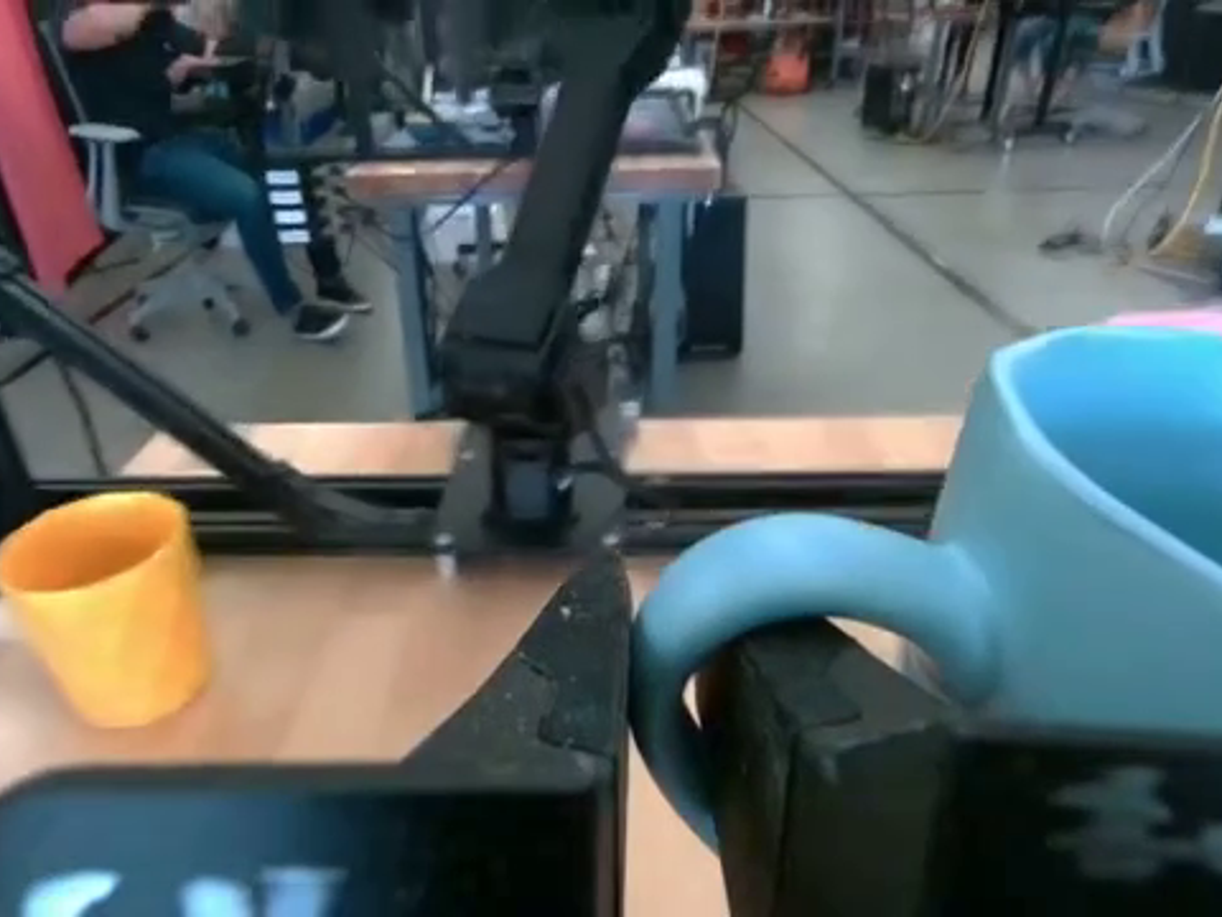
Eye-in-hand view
Need to know how long the orange-leafed mug at (90, 607) is before moving on. about 0.119 meters
